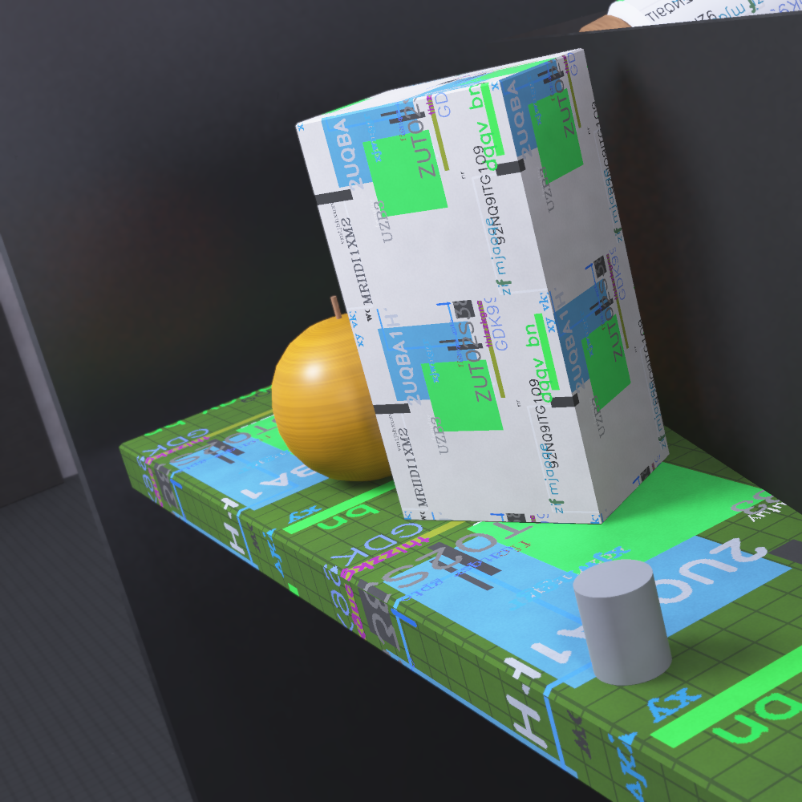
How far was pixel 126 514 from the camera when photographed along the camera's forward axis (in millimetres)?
869

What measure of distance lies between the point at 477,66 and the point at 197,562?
40.3 centimetres

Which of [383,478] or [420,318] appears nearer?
[420,318]

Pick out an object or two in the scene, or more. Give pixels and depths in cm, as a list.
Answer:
- cap (622, 621): 37.6 cm

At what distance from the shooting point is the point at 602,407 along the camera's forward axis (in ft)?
1.630

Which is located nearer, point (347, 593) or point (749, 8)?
point (347, 593)

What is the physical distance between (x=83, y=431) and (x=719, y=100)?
0.537 meters

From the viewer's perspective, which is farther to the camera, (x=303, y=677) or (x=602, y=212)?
(x=303, y=677)

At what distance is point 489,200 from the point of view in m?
0.467

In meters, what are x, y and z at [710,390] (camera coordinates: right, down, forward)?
(0.119, -0.004, 0.510)

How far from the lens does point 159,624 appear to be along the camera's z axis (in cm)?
89.1

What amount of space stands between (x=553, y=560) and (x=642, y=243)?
0.141 metres

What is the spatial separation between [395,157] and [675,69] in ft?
0.340

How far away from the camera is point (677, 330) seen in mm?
525

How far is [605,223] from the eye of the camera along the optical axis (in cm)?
50.4

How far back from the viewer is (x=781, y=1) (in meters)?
0.578

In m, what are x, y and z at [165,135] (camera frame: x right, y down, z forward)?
(-0.151, -0.171, 0.847)

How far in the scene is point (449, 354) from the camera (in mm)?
502
